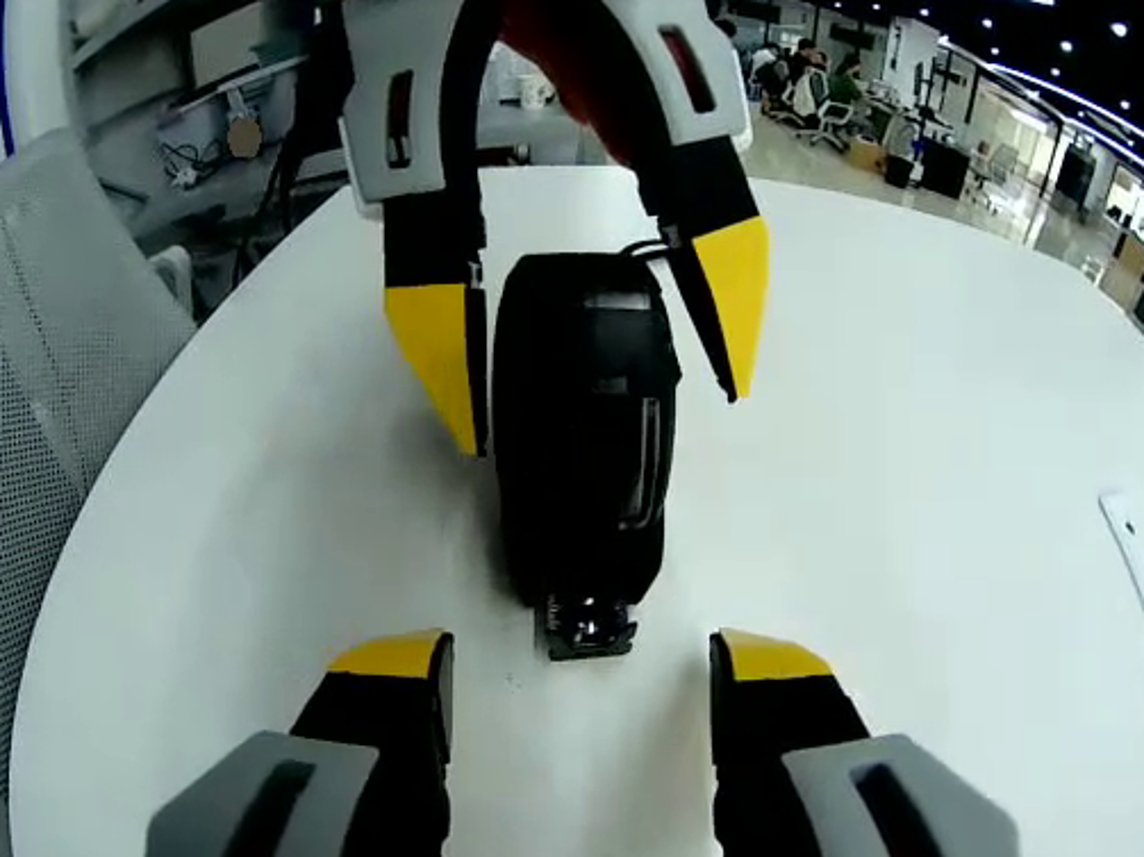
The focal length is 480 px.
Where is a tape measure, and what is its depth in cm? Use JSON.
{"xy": [587, 412], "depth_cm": 10.7}
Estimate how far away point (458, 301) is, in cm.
11.1
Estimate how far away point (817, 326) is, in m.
0.255
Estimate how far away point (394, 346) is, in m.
0.237
